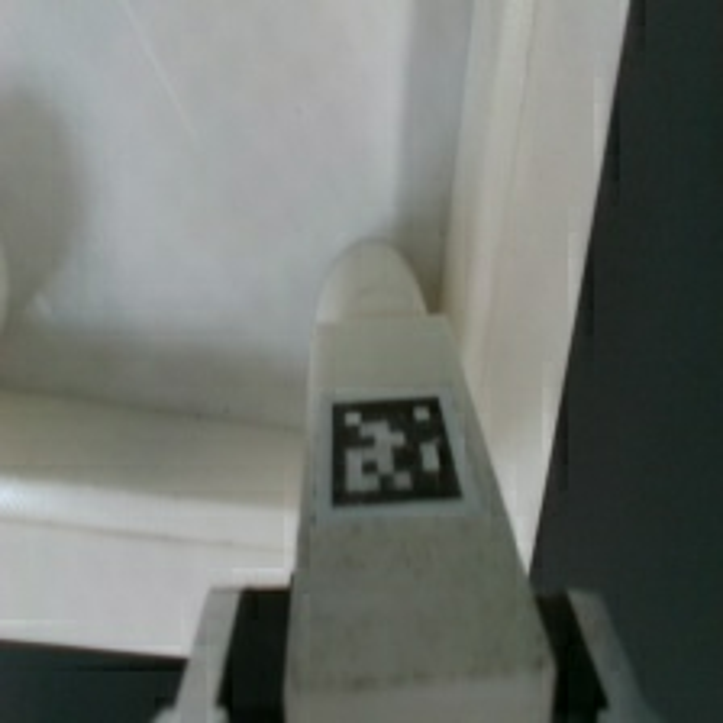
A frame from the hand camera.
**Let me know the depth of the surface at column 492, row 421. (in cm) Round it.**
Approximately 13 cm.

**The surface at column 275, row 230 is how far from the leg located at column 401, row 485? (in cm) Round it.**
About 8 cm apart.

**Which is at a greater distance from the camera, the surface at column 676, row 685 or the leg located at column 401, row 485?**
It's the surface at column 676, row 685.

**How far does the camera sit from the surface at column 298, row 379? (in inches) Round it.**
Somewhere near 6 in.

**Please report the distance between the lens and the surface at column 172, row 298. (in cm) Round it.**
14 cm, roughly.

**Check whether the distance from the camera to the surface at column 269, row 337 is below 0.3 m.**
yes

